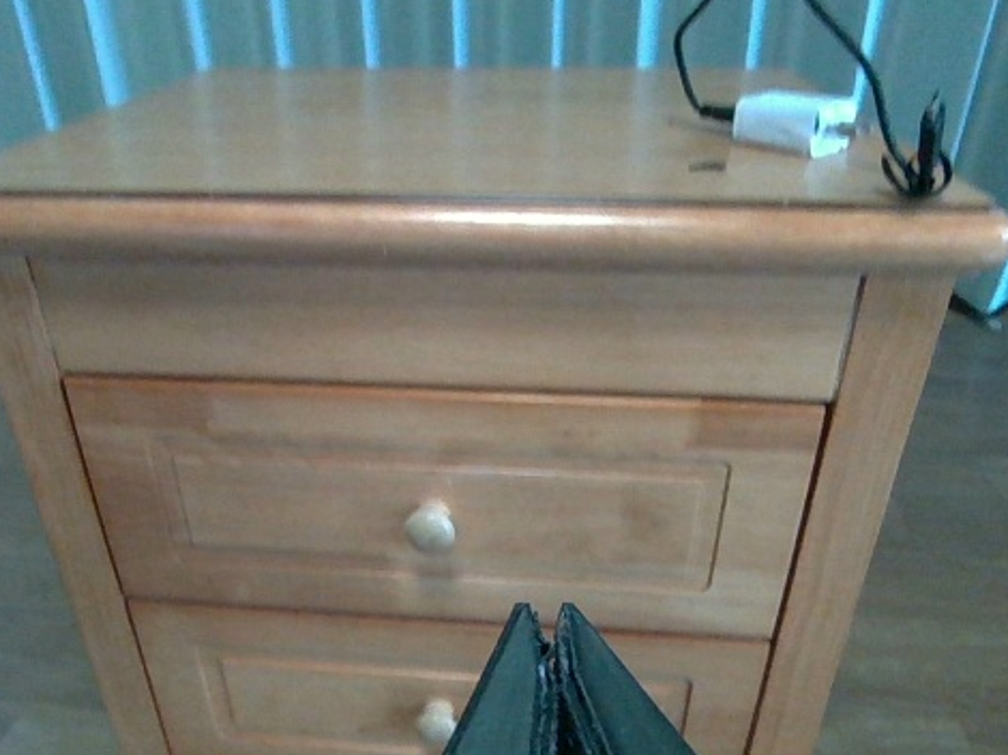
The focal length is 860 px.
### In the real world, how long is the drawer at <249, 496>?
about 36.8 cm

